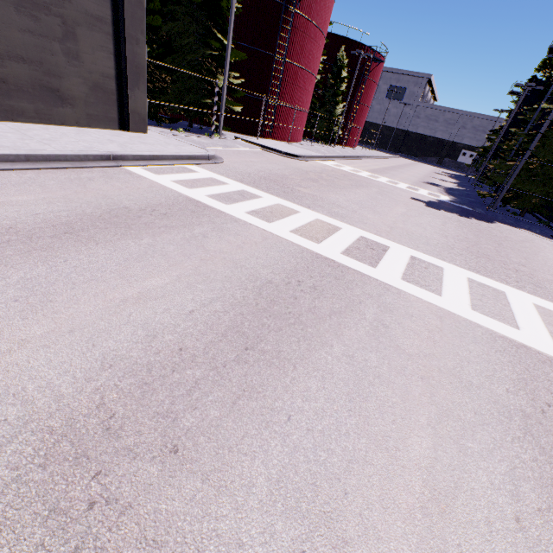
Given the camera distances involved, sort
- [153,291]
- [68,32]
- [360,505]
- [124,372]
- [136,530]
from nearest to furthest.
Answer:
[136,530] < [360,505] < [124,372] < [153,291] < [68,32]

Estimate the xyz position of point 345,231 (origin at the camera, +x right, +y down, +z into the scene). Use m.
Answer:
(1.96, -1.30, 7.91)

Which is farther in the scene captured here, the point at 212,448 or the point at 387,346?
the point at 387,346

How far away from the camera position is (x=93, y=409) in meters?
2.34

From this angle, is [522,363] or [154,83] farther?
[154,83]

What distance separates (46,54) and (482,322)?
1466 centimetres

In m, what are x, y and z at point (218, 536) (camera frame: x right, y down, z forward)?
(-0.39, 1.72, 1.83)

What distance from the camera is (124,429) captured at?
2.26 metres

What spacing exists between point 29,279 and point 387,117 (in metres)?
78.1

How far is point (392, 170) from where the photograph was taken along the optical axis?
27484 mm

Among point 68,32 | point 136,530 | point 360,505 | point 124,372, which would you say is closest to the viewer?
point 136,530

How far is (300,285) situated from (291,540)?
3356 mm

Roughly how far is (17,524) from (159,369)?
1.31m

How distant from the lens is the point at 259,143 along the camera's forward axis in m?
20.1

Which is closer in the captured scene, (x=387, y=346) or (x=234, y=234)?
(x=387, y=346)

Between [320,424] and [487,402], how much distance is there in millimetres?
2296

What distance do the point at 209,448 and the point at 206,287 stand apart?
2.32 m

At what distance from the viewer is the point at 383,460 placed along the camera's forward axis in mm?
2502

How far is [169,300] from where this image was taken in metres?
3.73

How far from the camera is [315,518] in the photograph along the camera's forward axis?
6.67ft

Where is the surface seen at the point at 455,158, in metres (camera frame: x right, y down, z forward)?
(41.99, -27.62, 64.75)

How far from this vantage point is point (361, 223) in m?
8.95

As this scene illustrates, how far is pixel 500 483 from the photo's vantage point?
2.56 metres
